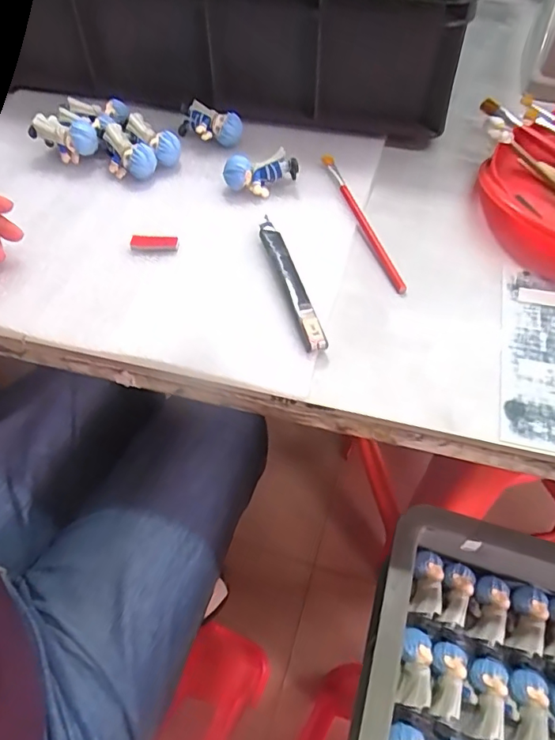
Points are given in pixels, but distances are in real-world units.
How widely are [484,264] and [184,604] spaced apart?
1.174 feet

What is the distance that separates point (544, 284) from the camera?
0.372 m

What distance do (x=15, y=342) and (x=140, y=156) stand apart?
198 millimetres

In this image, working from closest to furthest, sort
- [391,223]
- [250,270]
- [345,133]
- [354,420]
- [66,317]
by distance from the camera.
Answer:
[354,420] < [66,317] < [250,270] < [391,223] < [345,133]

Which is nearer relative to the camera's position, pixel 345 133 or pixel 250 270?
pixel 250 270

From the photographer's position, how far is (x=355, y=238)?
39.9 cm

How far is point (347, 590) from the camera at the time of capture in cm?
94.6

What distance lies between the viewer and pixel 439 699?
37.0 cm

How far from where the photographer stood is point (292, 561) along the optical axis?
3.229ft

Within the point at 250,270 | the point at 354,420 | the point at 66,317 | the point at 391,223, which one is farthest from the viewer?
the point at 391,223

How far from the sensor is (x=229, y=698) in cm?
68.8

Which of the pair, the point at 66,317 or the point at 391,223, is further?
the point at 391,223

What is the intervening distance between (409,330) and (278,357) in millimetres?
97

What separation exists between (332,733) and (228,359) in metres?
0.636

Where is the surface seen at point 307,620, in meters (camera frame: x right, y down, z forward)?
(0.054, 0.456, 0.922)

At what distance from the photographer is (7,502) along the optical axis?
461 millimetres

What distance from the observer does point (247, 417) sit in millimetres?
502

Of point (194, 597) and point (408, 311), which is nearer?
point (408, 311)

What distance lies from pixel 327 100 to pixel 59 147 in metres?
0.260

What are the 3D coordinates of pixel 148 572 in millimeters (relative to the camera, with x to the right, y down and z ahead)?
(-103, 162, 404)

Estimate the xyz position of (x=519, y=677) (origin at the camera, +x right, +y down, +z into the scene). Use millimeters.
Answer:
(185, 236, 388)

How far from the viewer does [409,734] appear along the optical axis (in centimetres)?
36.1

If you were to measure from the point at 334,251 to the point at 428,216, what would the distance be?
0.284 ft
